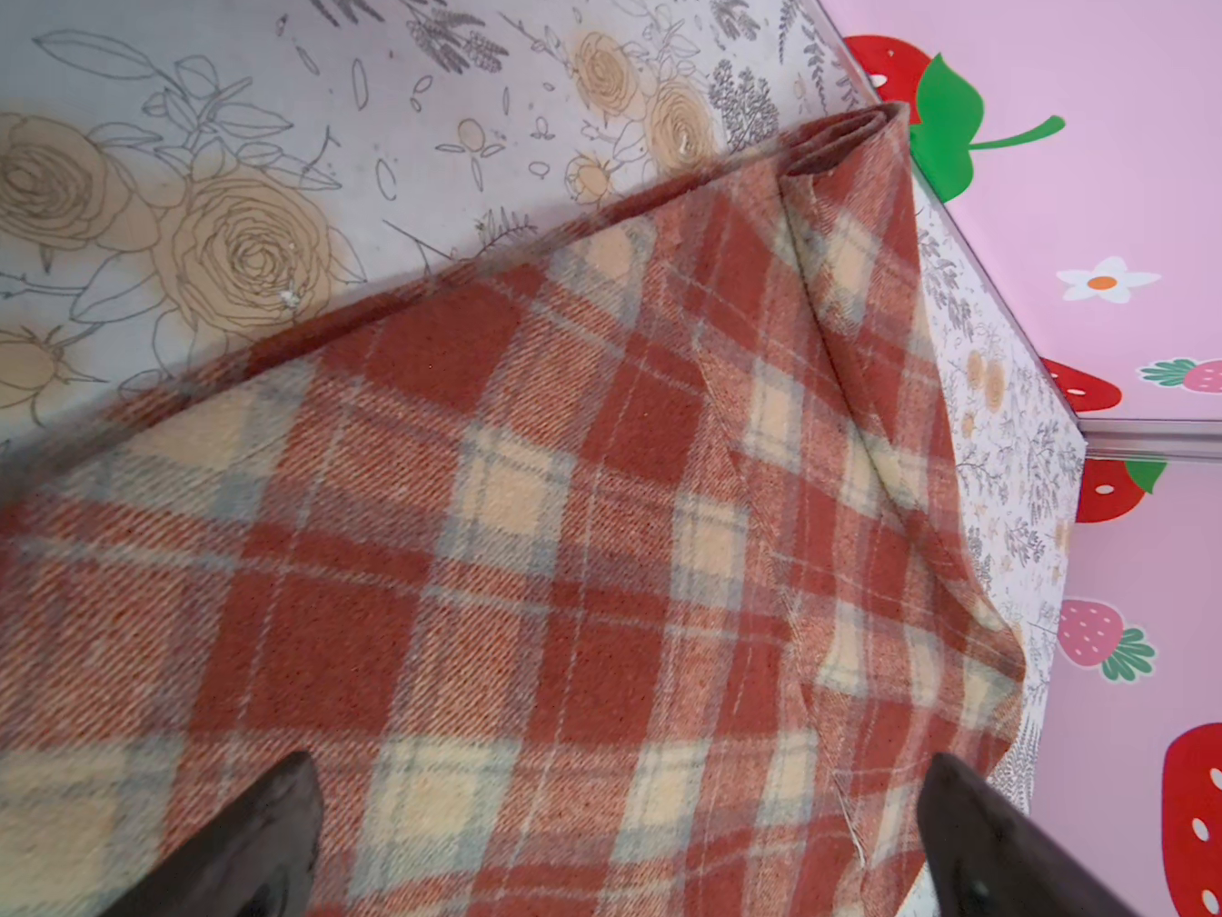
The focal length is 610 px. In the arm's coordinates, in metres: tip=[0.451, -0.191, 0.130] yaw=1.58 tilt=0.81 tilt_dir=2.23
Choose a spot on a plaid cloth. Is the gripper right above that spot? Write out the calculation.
Plaid cloth: pixel (536, 543)
Where the gripper would land: (368, 618)
Gap right in the image ≈ 0.057 m
Gap up in the image ≈ 0.013 m
Image right, in the arm's axes = (cos(yaw), sin(yaw)) = (cos(1.58), sin(1.58)) = (-0.009, 1.000)
Image up, in the arm's axes = (-sin(yaw), cos(yaw)) = (-1.000, -0.009)
Move = gap right · image right + gap up · image up = 0.057 · (-0.009, 1.000) + 0.013 · (-1.000, -0.009) = (-0.014, 0.057) m
New position = tip + move = (0.451, -0.191) + (-0.014, 0.057) = (0.437, -0.134) m
Distance to move = √((-0.014)² + 0.057²) = 0.059 m
Lined up (within 0.02 m)? 0.059 ≥ 0.02, so no
